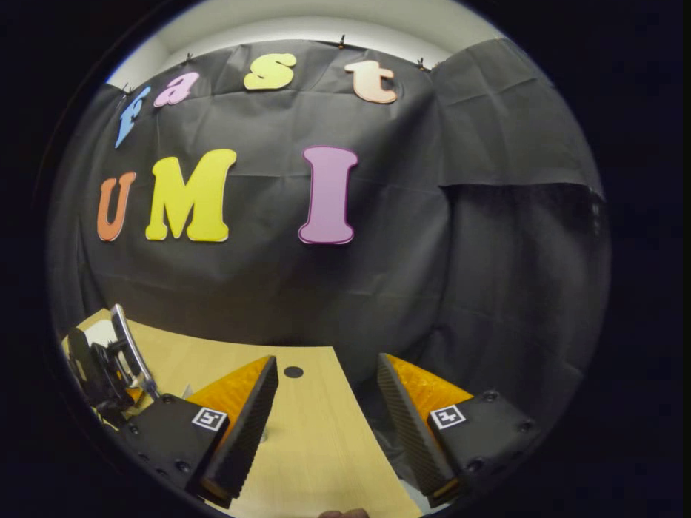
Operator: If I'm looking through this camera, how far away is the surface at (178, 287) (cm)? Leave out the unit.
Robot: 65.2
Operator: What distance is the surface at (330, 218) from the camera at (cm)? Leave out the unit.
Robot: 73.3
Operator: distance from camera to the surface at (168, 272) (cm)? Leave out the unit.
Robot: 63.6
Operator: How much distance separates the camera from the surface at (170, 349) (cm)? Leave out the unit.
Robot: 58.1
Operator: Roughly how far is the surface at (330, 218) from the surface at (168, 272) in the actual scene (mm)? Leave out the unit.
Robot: 566
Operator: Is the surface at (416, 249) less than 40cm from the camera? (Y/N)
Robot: N
